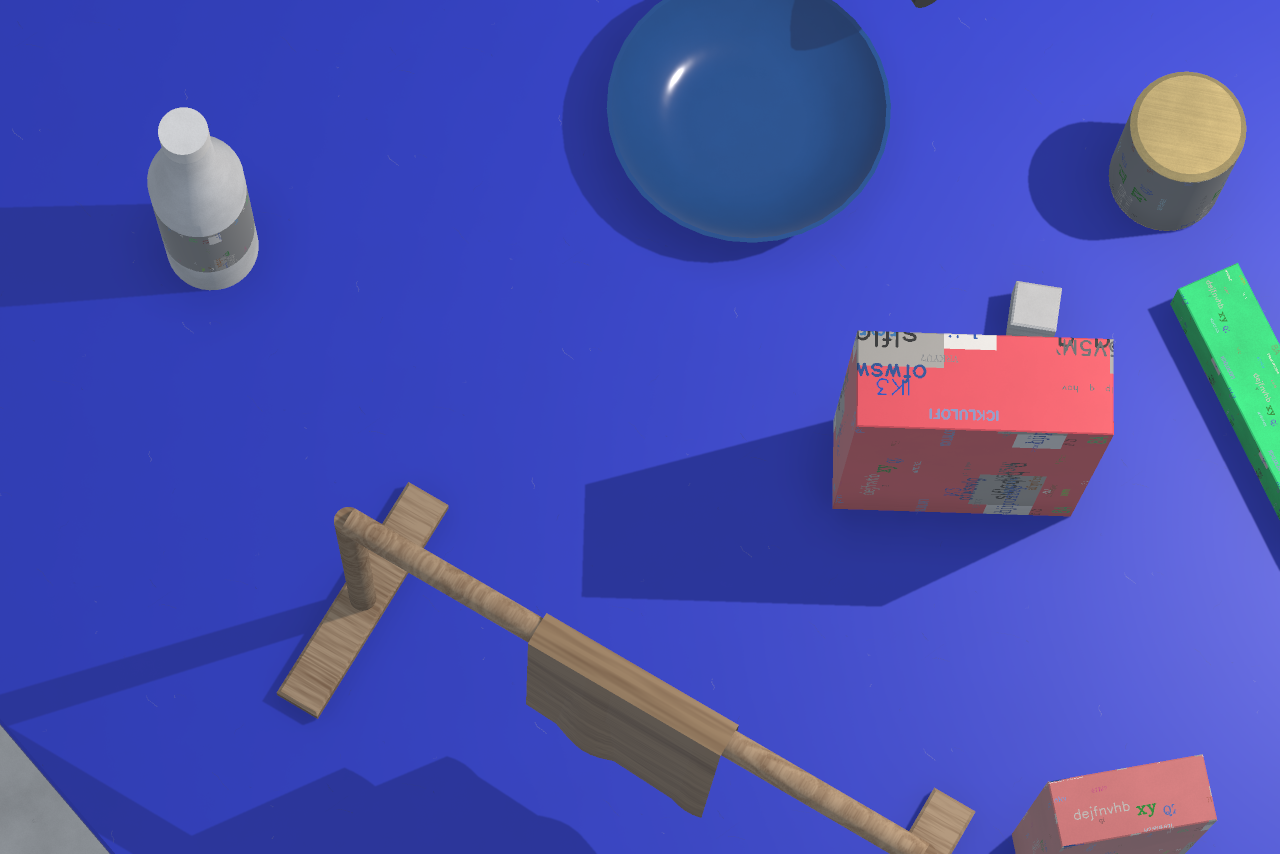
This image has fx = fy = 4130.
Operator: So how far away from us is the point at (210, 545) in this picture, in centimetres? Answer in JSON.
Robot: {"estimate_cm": 264}
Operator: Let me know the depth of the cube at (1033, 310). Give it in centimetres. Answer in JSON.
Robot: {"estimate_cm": 267}
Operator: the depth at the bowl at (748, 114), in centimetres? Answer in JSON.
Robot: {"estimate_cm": 272}
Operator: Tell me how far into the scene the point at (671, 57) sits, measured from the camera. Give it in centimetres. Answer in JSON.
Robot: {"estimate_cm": 272}
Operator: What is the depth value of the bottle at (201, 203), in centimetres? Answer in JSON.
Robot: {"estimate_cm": 254}
